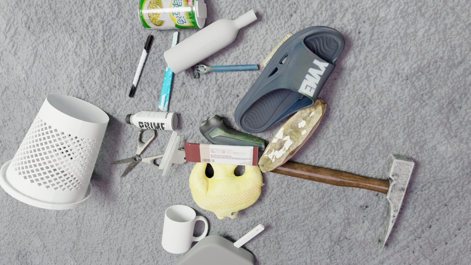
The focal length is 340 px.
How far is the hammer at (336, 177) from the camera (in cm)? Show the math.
Edges: (271, 171), (412, 171)
Actual span across the view ≈ 30.9 cm
Span in pixels = 412 - 271 = 141 px
Distance = focal length * actual span / span in pixels = 340 * 30.9 / 141 = 74.5 cm
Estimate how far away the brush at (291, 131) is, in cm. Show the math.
Edges: (322, 100), (262, 171)
Actual span across the view ≈ 19.5 cm
Span in pixels = sqrt((322 - 262)^2 + (171 - 100)^2) = 93 px
Distance = focal length * actual span / span in pixels = 340 * 19.5 / 93 = 71.3 cm
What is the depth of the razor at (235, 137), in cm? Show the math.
Edges: (203, 119), (262, 151)
Actual span across the view ≈ 14.5 cm
Span in pixels = sqrt((262 - 203)^2 + (151 - 119)^2) = 67 px
Distance = focal length * actual span / span in pixels = 340 * 14.5 / 67 = 73.6 cm
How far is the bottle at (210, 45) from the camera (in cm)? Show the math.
Edges: (167, 65), (255, 13)
Actual span across the view ≈ 20.3 cm
Span in pixels = sqrt((255 - 167)^2 + (65 - 13)^2) = 102 px
Distance = focal length * actual span / span in pixels = 340 * 20.3 / 102 = 67.7 cm
